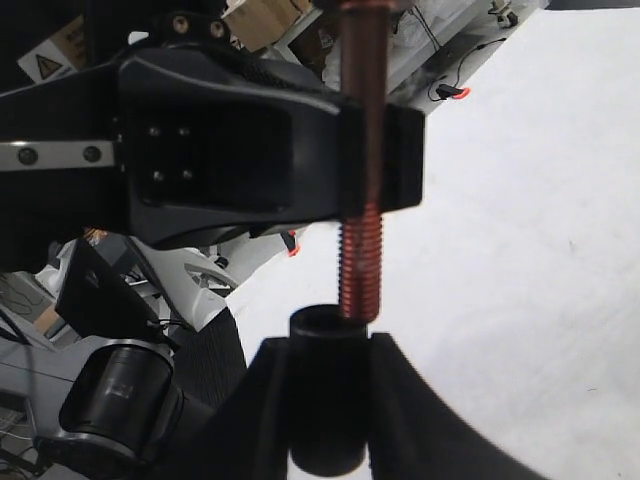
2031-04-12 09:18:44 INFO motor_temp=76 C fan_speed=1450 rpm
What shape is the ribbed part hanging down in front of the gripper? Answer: A thin cylinder
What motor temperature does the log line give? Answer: 76 C
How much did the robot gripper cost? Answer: The photo can't show what the gripper cost.
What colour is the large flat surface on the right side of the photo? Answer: White
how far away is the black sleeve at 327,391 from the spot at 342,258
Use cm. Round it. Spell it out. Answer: three centimetres
